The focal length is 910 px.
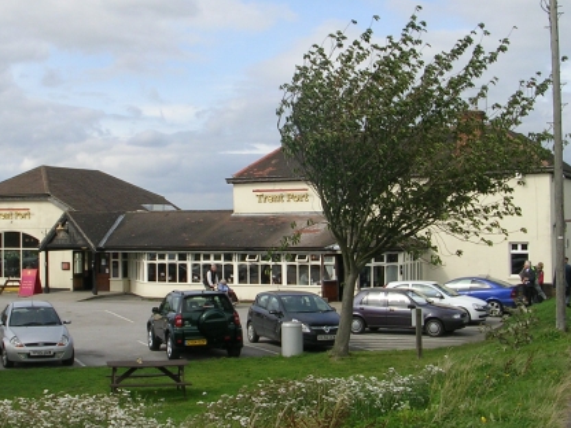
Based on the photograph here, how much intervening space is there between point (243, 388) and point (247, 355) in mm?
9880

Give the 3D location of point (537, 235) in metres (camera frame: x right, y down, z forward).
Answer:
(11.02, 0.92, 40.38)

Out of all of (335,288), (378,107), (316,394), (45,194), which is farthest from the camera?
(45,194)

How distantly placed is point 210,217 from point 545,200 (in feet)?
55.1

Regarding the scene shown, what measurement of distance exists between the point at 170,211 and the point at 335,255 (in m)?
13.0

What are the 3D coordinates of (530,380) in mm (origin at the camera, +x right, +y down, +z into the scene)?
(3382, 2301, 12808)

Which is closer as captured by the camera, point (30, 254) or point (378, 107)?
point (378, 107)

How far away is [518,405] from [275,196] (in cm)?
3534

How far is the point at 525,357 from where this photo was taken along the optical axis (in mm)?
14969

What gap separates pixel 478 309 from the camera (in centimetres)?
3034

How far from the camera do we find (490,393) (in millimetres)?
11738

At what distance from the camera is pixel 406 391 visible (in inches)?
448

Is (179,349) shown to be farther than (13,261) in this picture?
No

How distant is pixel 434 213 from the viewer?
19.9m

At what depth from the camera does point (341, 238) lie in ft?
67.5

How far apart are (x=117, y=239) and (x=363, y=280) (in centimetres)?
1338

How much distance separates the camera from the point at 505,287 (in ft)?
113

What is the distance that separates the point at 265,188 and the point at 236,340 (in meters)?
24.5

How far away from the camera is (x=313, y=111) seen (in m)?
19.6

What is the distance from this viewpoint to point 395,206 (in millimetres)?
19729

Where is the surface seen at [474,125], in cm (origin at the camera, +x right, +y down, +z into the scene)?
(418, -196, 2030)

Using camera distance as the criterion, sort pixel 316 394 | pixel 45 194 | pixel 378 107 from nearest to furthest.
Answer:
pixel 316 394 < pixel 378 107 < pixel 45 194

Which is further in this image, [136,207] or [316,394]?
[136,207]
